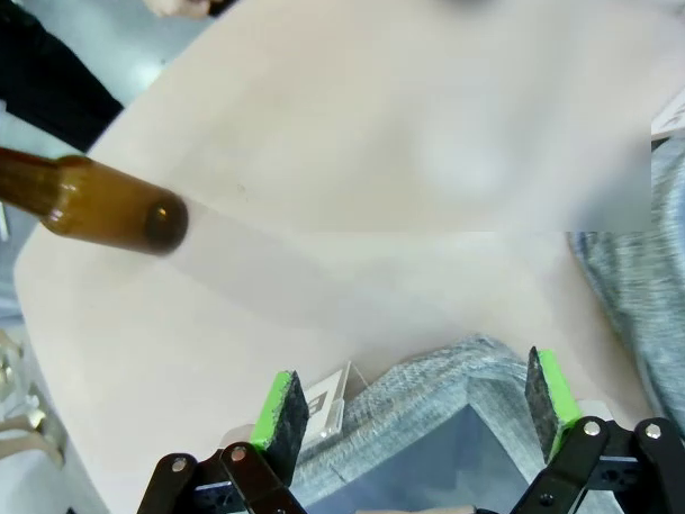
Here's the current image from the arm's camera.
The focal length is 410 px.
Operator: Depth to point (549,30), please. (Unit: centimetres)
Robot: Point (549,30) lies at roughly 25.0 cm from the camera.
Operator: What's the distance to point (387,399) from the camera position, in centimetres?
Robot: In this image, the depth of point (387,399) is roughly 24.4 cm.
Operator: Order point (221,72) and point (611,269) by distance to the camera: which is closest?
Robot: Of point (221,72) and point (611,269), nearest the camera position is point (611,269).
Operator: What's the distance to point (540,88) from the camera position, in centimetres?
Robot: The range from the camera to point (540,88) is 24.9 cm.
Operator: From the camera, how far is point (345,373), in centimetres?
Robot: In this image, the depth of point (345,373) is roughly 25.8 cm.
